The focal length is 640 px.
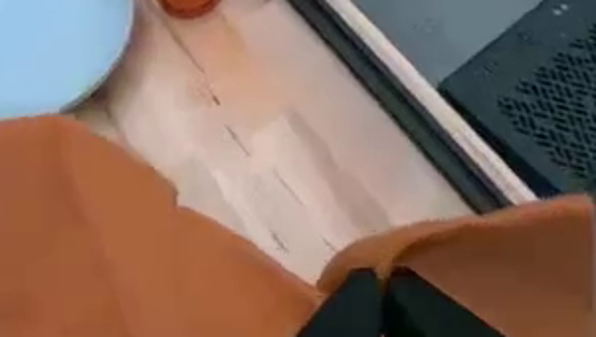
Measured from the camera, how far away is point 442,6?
5.046 ft

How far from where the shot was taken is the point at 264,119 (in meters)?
0.521

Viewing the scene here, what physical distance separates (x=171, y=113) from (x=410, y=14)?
1121mm

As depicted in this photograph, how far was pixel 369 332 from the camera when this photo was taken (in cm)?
7.8

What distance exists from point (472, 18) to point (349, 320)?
1.533 metres

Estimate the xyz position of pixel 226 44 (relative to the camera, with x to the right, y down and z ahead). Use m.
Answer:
(-0.061, -0.107, 0.560)

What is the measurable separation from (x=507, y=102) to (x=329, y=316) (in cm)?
70.7

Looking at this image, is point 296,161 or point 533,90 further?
point 533,90

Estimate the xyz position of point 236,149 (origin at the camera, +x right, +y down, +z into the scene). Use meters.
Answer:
(-0.048, -0.015, 0.512)

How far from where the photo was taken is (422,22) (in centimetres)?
152.4

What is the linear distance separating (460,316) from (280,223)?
39.8 cm

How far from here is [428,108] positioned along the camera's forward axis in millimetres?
491

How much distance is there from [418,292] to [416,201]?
0.389 meters

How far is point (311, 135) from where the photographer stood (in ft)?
1.671

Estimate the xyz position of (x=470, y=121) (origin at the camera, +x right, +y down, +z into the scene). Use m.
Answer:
(0.200, -0.053, 0.738)

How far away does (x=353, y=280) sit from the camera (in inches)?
3.83

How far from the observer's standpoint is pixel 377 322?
8.1 cm

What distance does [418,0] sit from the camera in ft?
5.107

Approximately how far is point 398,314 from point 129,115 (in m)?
0.481

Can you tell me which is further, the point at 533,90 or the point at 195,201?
the point at 533,90
